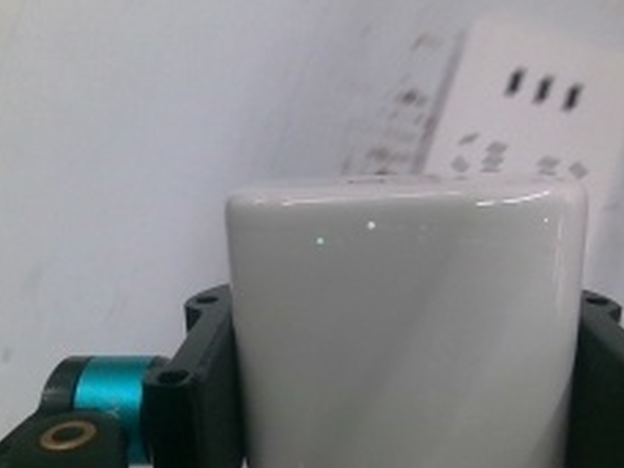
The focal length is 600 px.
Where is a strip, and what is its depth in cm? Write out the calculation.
Pixel: (526, 110)
Edges: (445, 101), (618, 153)
Size in the image = sqrt((618 - 445)^2 + (153 - 101)^2) = 181 px
Real size ≈ 8.5 cm
Depth = focal length * real size / size in the image = 600 * 8.5 / 181 = 28.2 cm
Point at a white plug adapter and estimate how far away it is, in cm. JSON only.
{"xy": [406, 357], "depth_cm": 9.0}
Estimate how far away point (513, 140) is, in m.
0.28
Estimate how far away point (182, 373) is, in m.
0.08
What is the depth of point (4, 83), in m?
0.35
